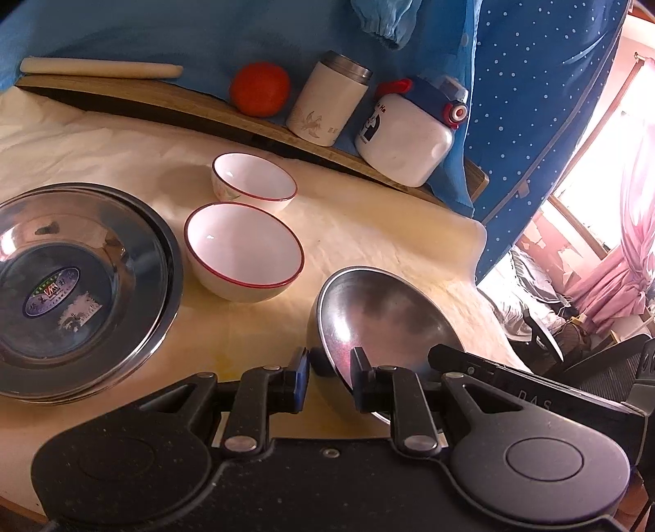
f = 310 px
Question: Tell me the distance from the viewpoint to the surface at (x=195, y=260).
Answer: 17.5 cm from the camera.

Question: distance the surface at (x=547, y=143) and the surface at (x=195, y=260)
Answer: 60.7 cm or so.

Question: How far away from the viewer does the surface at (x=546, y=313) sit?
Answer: It's about 160.7 cm away.

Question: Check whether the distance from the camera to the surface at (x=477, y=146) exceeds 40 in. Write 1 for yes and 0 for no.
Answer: 0

